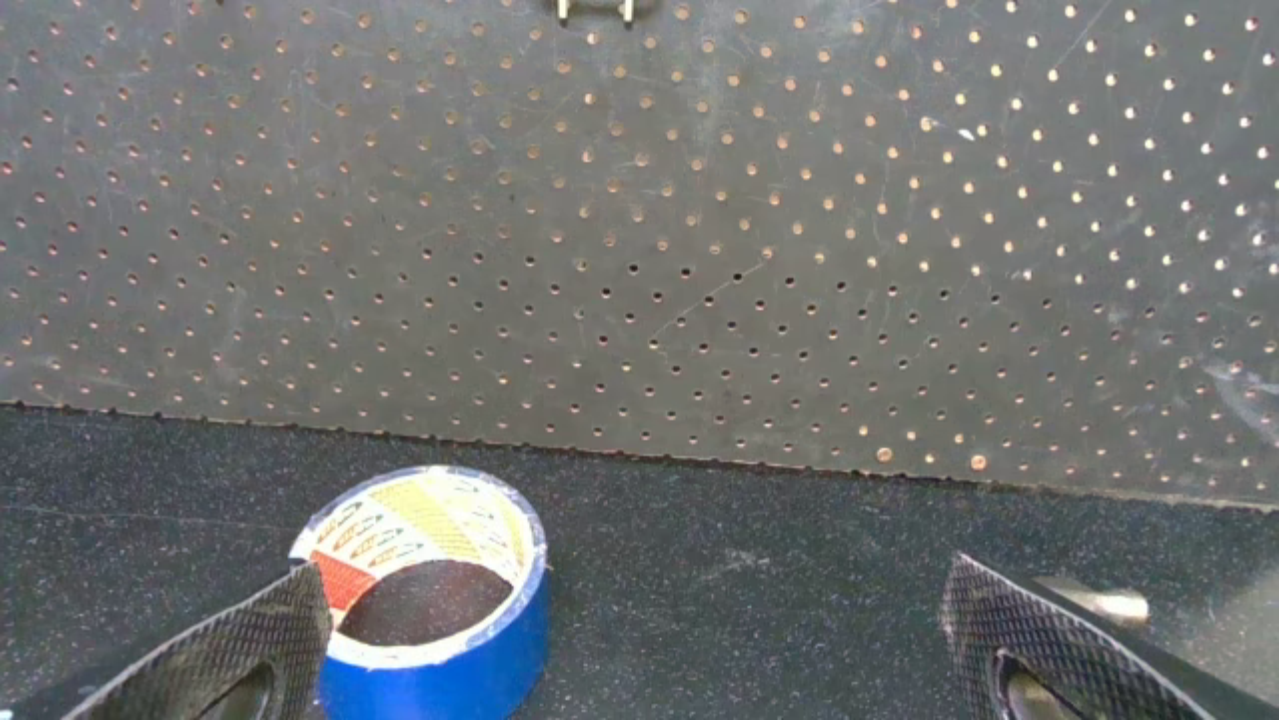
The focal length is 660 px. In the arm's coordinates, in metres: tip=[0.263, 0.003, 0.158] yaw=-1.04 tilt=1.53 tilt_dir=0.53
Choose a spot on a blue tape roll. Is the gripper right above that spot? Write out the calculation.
Blue tape roll: pixel (464, 677)
Where the gripper would land: below the image
Error right in the image ≈ -0.048 m
Error up in the image ≈ 0.057 m
Image right, in the arm's axes = (cos(yaw), sin(yaw)) = (cos(-1.04), sin(-1.04)) = (0.506, -0.862)
Image up, in the arm's axes = (-sin(yaw), cos(yaw)) = (0.862, 0.506)
Move = error right × image right + error up × image up = -0.048 × (0.506, -0.862) + 0.057 × (0.862, 0.506) = (0.025, 0.070) m
Goal = tip + move = (0.263, 0.003) + (0.025, 0.070) = (0.288, 0.073) m
Distance to move = √(0.025² + 0.070²) = 0.074 m
Lined up (within 0.02 m)? 0.074 ≥ 0.02, so no
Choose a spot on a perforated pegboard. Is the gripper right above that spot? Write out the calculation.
Perforated pegboard: pixel (814, 233)
Where the gripper would land: below the image
Error right in the image ≈ 0.082 m
Error up in the image ≈ 0.231 m
Image right, in the arm's axes = (cos(yaw), sin(yaw)) = (cos(-1.04), sin(-1.04)) = (0.506, -0.862)
Image up, in the arm's axes = (-sin(yaw), cos(yaw)) = (0.862, 0.506)
Move = error right × image right + error up × image up = 0.082 × (0.506, -0.862) + 0.231 × (0.862, 0.506) = (0.241, 0.046) m
Goal = tip + move = (0.263, 0.003) + (0.241, 0.046) = (0.504, 0.049) m
Distance to move = √(0.241² + 0.046²) = 0.245 m
Lined up (within 0.02 m)? 0.245 ≥ 0.02, so no
